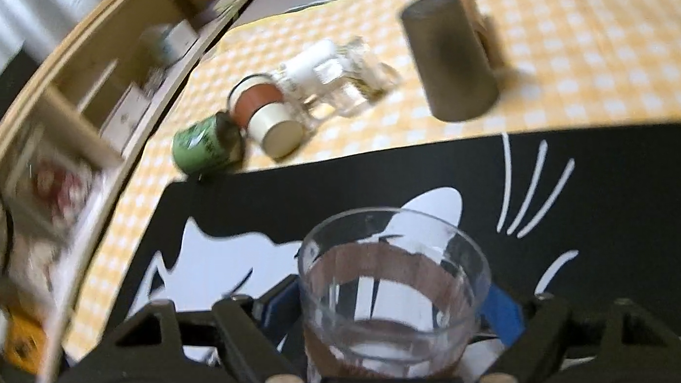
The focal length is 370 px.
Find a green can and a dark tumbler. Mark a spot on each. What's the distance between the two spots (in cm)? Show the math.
Green can: at (203, 146), depth ≈ 43.0 cm
Dark tumbler: at (451, 60), depth ≈ 31.1 cm
Gap in the image plane ≈ 30.7 cm
Depth gap = 43.0 − 31.1 = 11.9 cm
Straight-line distance = √(gap in the image plane² + depth gap²) = √(30.7² + 11.9²) = 32.9 cm
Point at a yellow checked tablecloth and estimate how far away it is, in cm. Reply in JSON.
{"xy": [582, 11], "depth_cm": 37.4}
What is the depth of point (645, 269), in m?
0.204
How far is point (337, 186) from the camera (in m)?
0.363
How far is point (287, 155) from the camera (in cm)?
45.0
